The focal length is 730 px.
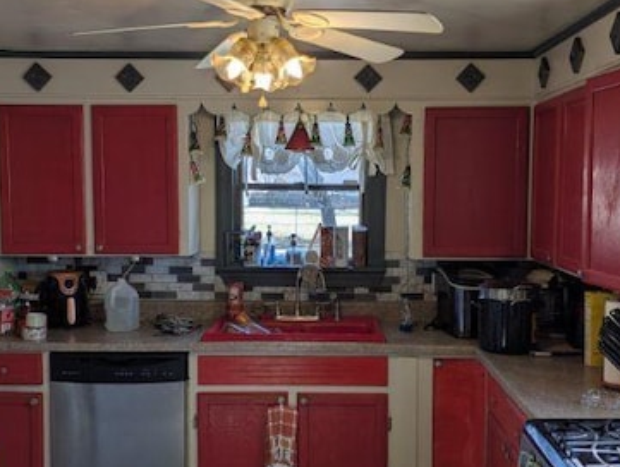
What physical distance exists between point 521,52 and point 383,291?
1.40 m

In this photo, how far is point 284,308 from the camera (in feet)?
12.9

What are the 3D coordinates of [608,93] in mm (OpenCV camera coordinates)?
(1072, -501, 2625)

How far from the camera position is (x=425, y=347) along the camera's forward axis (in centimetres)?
338

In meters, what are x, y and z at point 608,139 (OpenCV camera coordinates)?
(1.07, -0.33, 2.62)

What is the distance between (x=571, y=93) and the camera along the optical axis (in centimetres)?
303

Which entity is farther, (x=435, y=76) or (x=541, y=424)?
(x=435, y=76)

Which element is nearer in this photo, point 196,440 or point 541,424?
point 541,424

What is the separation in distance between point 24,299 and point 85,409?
71 cm

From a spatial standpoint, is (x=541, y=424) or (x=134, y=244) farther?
(x=134, y=244)

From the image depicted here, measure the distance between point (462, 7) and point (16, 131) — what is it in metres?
2.26

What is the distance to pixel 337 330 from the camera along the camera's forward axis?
12.3 ft

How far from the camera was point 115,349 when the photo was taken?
3403 millimetres

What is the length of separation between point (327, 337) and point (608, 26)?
184 cm

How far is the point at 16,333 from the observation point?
360 cm

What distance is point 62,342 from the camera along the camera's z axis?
3.44 m

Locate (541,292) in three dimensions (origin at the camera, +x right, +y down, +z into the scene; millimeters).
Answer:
(1118, 286, 3516)

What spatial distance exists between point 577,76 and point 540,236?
0.83 m

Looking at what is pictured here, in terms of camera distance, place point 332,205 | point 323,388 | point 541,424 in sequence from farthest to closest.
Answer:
point 332,205, point 323,388, point 541,424

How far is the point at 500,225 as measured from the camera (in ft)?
12.0

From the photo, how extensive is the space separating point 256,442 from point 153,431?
1.58 feet

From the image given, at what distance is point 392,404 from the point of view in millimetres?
3396

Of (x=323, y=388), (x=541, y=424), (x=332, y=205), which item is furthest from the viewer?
(x=332, y=205)
